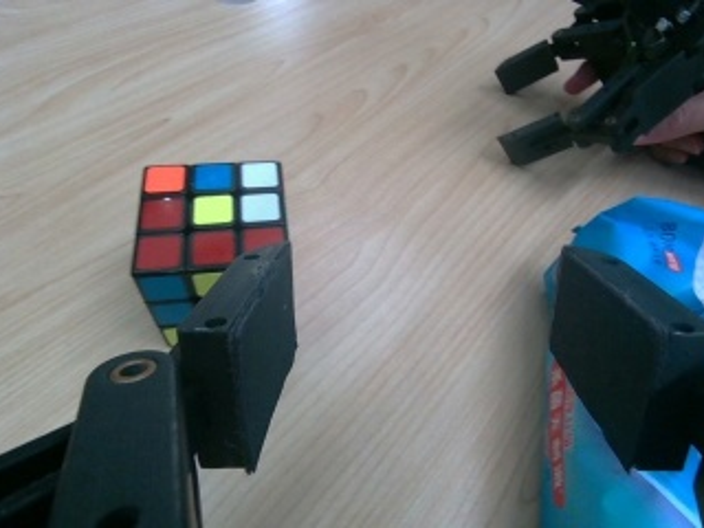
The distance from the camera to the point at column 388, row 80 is 34.9 cm.
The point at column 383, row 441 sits 19.8 cm from the camera.
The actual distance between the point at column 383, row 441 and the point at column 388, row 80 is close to 25.8 cm.
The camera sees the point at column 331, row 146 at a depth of 30.1 cm.
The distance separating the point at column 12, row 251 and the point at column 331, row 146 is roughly 17.7 cm.
